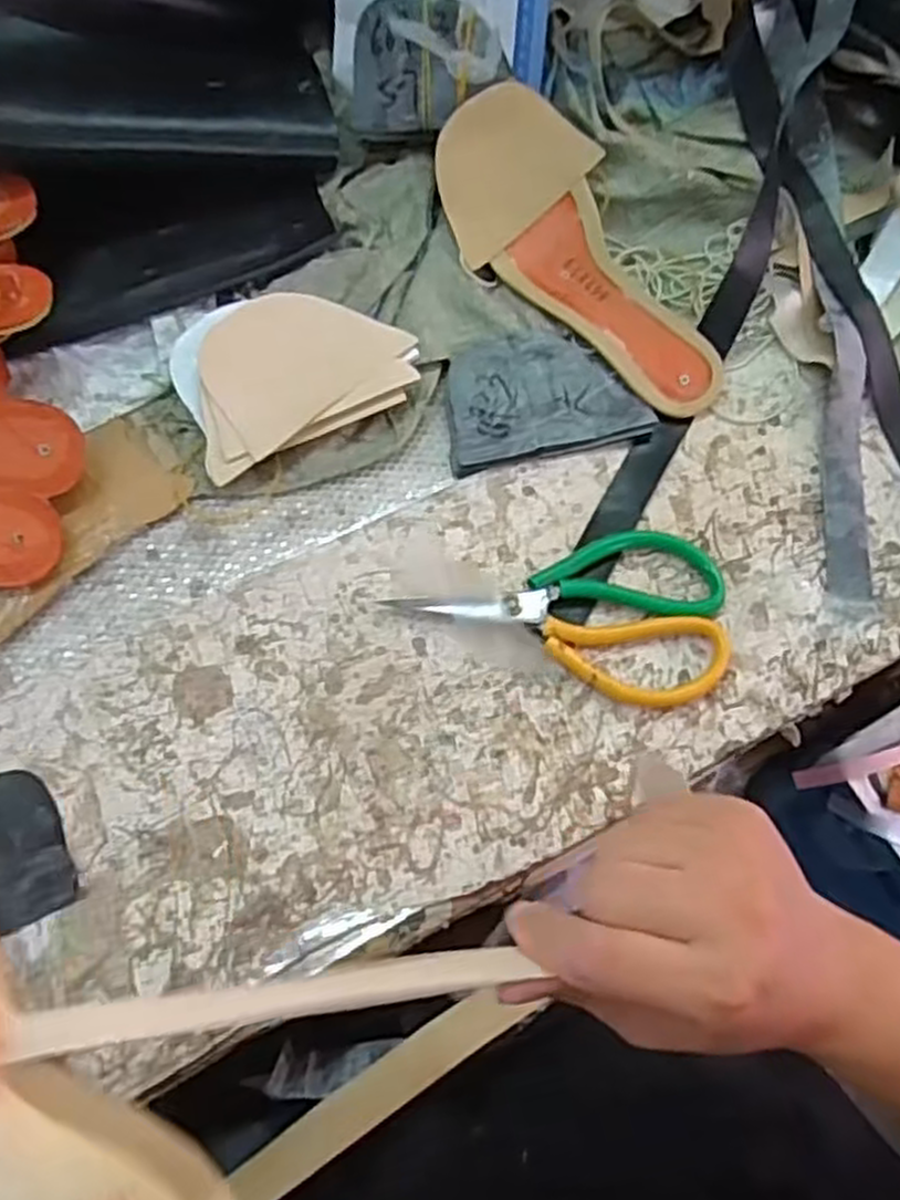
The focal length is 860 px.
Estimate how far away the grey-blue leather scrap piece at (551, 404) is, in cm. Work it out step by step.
Edge pixels: (449, 460), (657, 415)
True span ≈ 13.4 cm
Apparent span = √((657 - 449)² + (460 - 415)²) = 213 px
Distance = focal length · true span / apparent span = 860 · 13.4 / 213 = 54.1 cm
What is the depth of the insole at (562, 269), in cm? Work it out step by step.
Edge pixels: (487, 87), (674, 419)
True span ≈ 24.6 cm
Apparent span = √((674 - 487)² + (419 - 87)²) = 381 px
Distance = focal length · true span / apparent span = 860 · 24.6 / 381 = 55.5 cm
